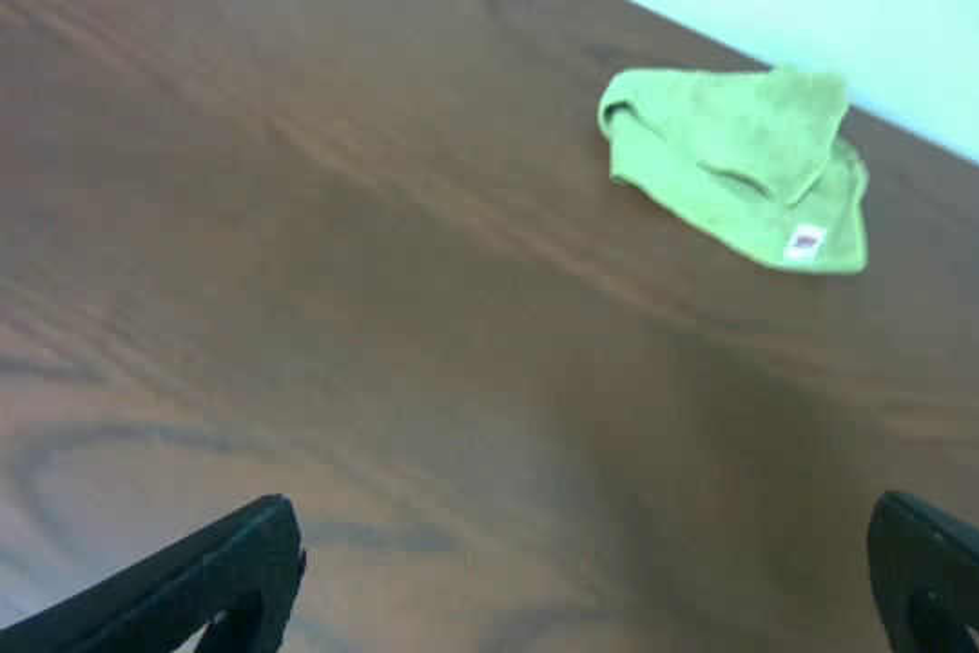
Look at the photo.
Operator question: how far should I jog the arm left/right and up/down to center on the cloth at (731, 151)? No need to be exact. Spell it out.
twelve centimetres right, zero centimetres up

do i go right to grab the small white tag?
yep

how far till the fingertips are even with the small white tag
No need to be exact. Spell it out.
thirty-six centimetres

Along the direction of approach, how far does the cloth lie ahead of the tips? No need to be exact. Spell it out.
forty-one centimetres

